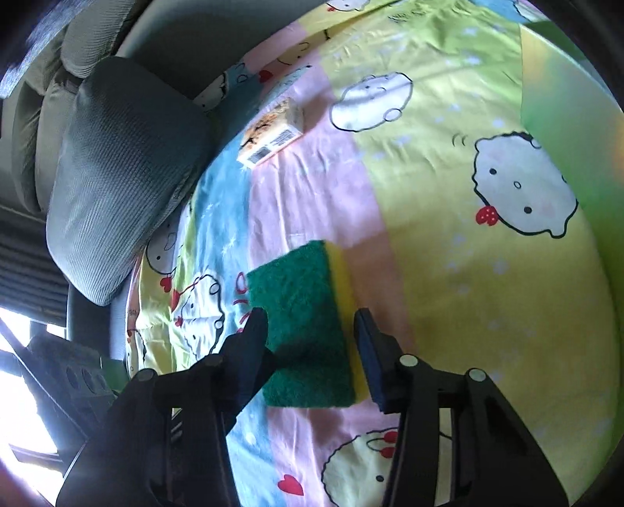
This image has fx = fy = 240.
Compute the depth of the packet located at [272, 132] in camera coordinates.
Estimated at 19.4 centimetres.
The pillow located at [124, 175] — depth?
The camera is 24.9 centimetres from the pillow located at [124, 175].
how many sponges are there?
just one
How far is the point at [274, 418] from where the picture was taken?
The point at [274, 418] sits about 14.4 centimetres away.
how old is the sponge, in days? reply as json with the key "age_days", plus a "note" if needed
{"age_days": null, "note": "can't tell the sponge's age from a photo"}
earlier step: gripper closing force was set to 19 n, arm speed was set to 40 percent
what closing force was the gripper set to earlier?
it was set to 19 n.
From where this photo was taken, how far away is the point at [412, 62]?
I'd estimate 14.3 centimetres.
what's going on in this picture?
a black two-fingered gripper is around a green and yellow sponge on a colourful cartoon-print sheet, with a small packet and grey cushions further back.
